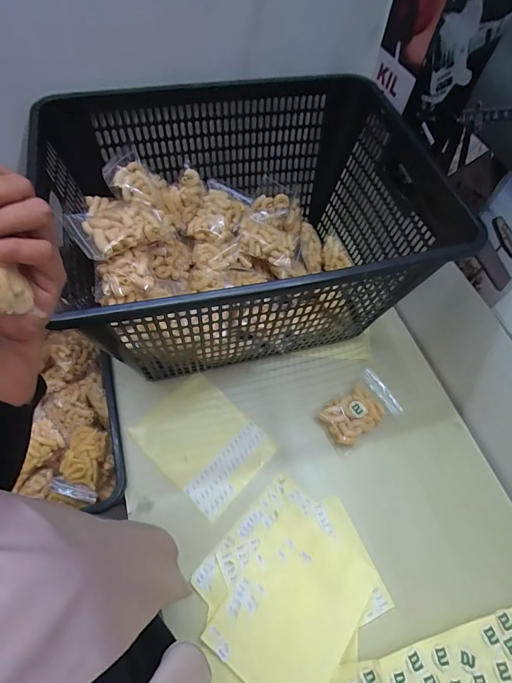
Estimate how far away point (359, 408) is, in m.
0.631
